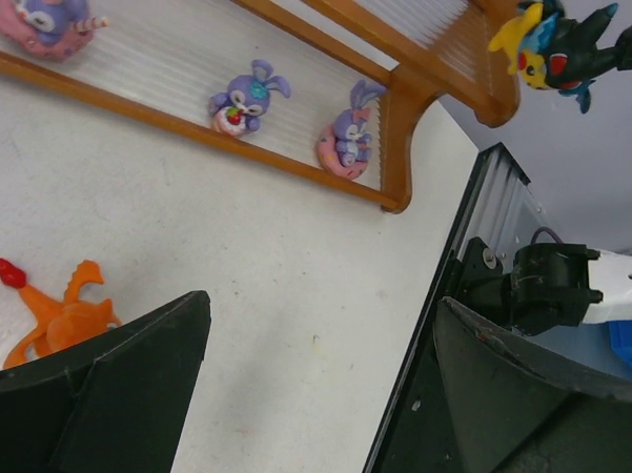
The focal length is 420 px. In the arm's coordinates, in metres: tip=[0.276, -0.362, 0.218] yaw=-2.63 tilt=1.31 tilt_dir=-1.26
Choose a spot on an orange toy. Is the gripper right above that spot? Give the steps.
Orange toy: pixel (70, 321)
Where the gripper would land: (165, 356)
Offset right in the image ≈ -0.068 m
Offset up in the image ≈ 0.008 m
Image right, in the arm's axes = (cos(yaw), sin(yaw)) = (cos(-2.63), sin(-2.63)) = (-0.872, -0.490)
Image up, in the arm's axes = (-sin(yaw), cos(yaw)) = (0.490, -0.872)
Move = offset right × image right + offset up × image up = -0.068 × (-0.872, -0.490) + 0.008 × (0.490, -0.872) = (0.063, 0.026) m
Target = tip + move = (0.276, -0.362) + (0.063, 0.026) = (0.339, -0.336) m
Length of the move = √(0.063² + 0.026²) = 0.068 m
Lined up (within 0.02 m)? 0.068 ≥ 0.02, so no
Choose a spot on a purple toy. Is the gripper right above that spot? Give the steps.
Purple toy: pixel (235, 109)
Where the gripper would land: (165, 356)
Offset right in the image ≈ 0.016 m
Offset up in the image ≈ 0.203 m
Image right, in the arm's axes = (cos(yaw), sin(yaw)) = (cos(-2.63), sin(-2.63)) = (-0.872, -0.490)
Image up, in the arm's axes = (-sin(yaw), cos(yaw)) = (0.490, -0.872)
Move = offset right × image right + offset up × image up = 0.016 × (-0.872, -0.490) + 0.203 × (0.490, -0.872) = (0.086, -0.185) m
Target = tip + move = (0.276, -0.362) + (0.086, -0.185) = (0.362, -0.547) m
Length of the move = √(0.086² + (-0.185)²) = 0.204 m
Lined up (within 0.02 m)? 0.204 ≥ 0.02, so no
